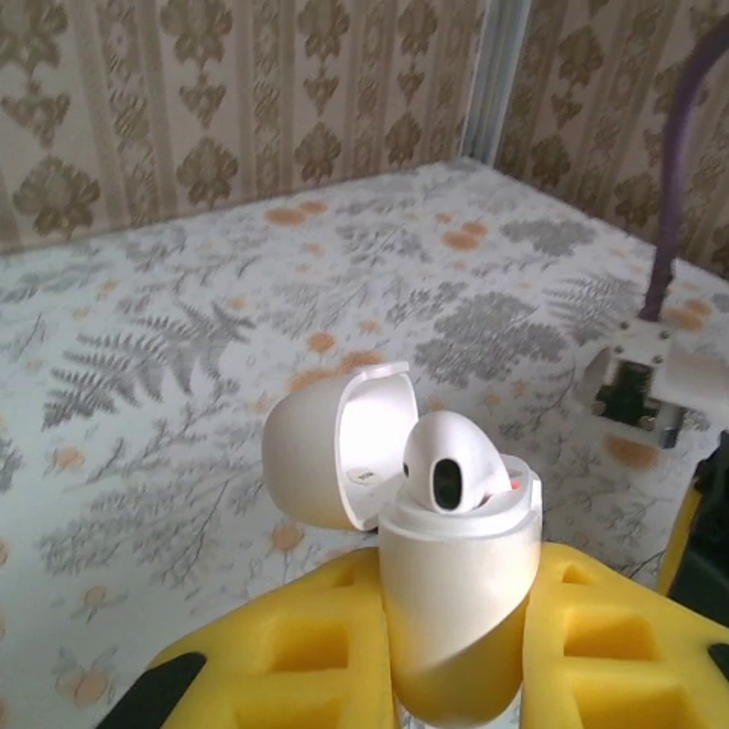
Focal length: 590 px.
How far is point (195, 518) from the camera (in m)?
0.313
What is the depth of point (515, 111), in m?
0.843
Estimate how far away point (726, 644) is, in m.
0.062
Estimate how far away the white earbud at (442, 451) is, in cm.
6.9
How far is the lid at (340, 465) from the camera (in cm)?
7.5
